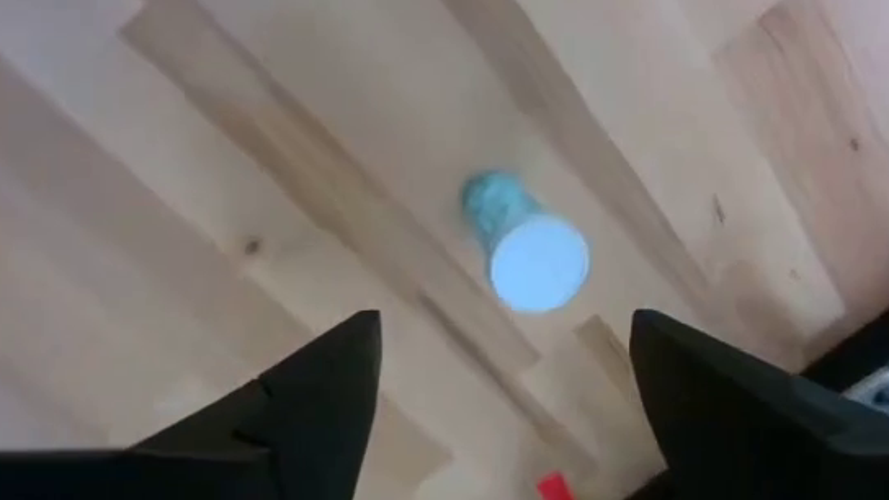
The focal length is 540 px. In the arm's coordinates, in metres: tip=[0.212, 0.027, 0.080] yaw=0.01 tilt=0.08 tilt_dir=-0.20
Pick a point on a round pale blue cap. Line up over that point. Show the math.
Round pale blue cap: at (540, 260)
Going straight down, the gripper lands at: (503, 274)
Offset right in the image ≈ 0.010 m
Offset up in the image ≈ 0.003 m
Image right, in the arm's axes = (cos(yaw), sin(yaw)) = (cos(0.01), sin(0.01)) = (1.000, 0.010)
Image up, in the arm's axes = (-sin(yaw), cos(yaw)) = (-0.010, 1.000)
Move = offset right × image right + offset up × image up = 0.010 × (1.000, 0.010) + 0.003 × (-0.010, 1.000) = (0.010, 0.003) m
Goal = tip + move = (0.212, 0.027) + (0.010, 0.003) = (0.222, 0.030) m
Length of the move = √(0.010² + 0.003²) = 0.010 m
Lined up already (within 0.02 m)? 0.010 < 0.02, so yes
